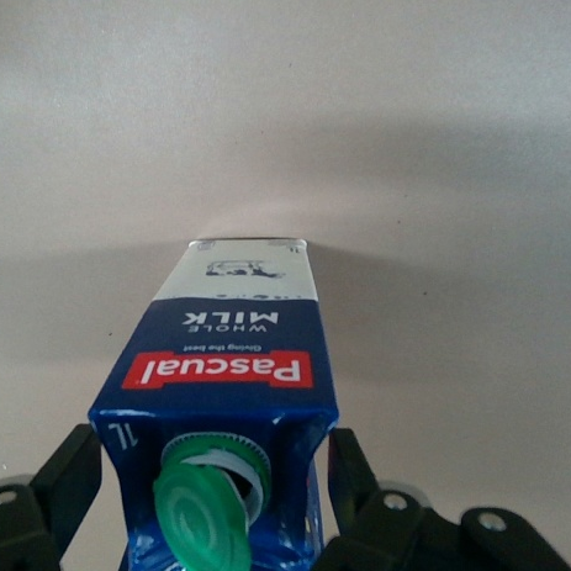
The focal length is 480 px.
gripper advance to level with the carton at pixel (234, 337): 0.3 inches
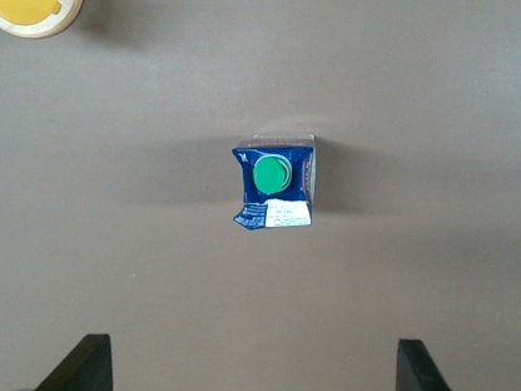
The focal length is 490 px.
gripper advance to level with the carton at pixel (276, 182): 9.6 inches
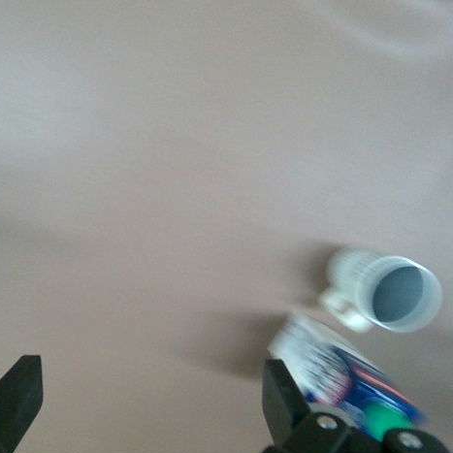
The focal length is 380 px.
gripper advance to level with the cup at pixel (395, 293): 13.0 inches
